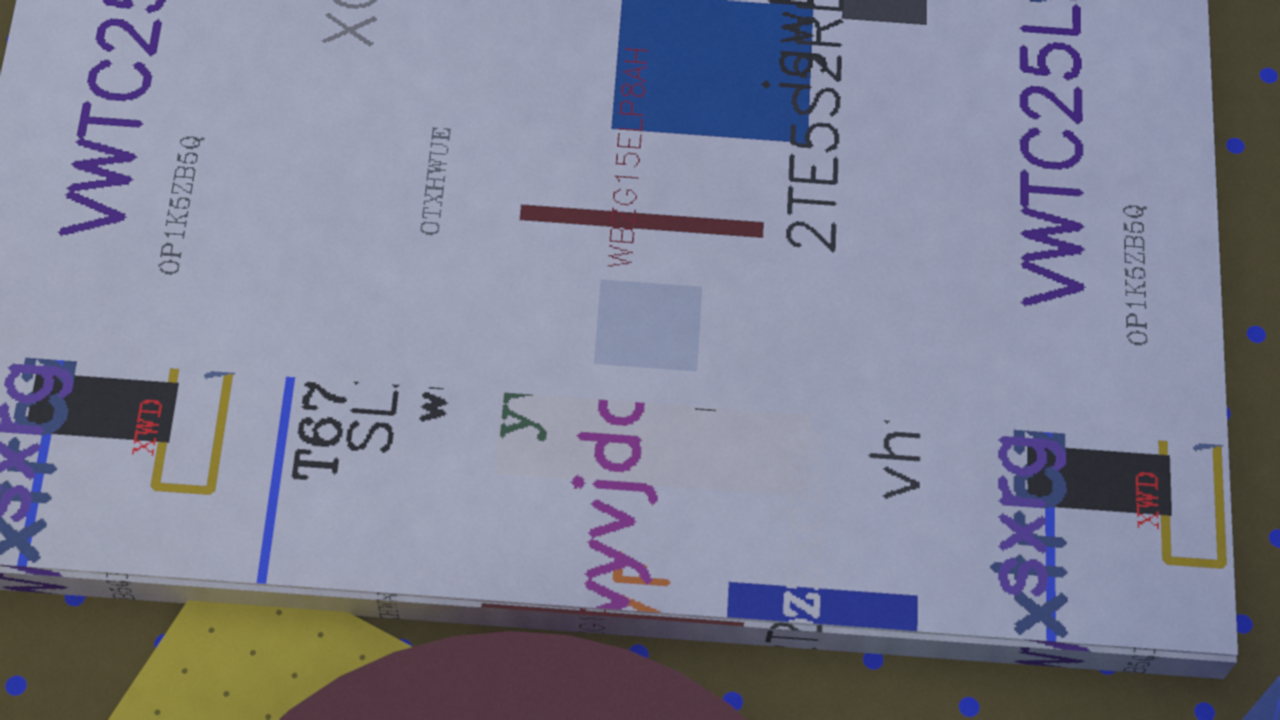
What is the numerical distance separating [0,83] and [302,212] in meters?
0.06

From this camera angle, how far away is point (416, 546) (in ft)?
1.33

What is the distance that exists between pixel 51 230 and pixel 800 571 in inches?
5.74

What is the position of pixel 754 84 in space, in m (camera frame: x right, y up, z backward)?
(0.021, 0.051, -0.447)

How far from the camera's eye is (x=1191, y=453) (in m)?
0.42

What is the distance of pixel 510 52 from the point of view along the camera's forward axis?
44.9 centimetres

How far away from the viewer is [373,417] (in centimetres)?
41.5

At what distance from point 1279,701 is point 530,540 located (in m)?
0.14

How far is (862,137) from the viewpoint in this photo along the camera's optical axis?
17.45 inches

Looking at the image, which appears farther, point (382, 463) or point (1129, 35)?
point (1129, 35)

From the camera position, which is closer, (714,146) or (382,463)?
(382,463)

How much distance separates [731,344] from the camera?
16.68 inches

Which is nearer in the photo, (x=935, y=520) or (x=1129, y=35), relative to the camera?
(x=935, y=520)

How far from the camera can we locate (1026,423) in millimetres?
419

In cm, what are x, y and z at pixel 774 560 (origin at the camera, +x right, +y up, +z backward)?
(2.3, -3.4, -40.6)

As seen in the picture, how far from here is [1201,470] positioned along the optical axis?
416 millimetres

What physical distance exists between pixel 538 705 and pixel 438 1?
0.14m

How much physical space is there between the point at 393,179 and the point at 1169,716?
16.5 centimetres

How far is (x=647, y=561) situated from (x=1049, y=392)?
0.254 ft

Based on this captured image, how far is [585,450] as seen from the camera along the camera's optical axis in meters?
0.41

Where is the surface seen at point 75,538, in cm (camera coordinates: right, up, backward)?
(-9.4, -3.0, -40.4)
